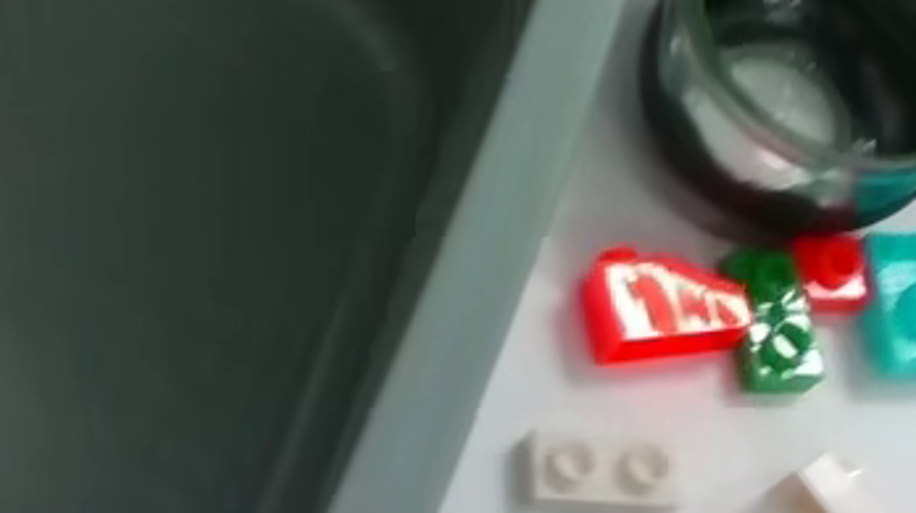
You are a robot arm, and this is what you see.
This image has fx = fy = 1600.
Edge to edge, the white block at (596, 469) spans 1.5 centimeters.
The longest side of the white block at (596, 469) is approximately 3.1 centimeters.
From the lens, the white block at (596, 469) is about 32.9 centimeters away.
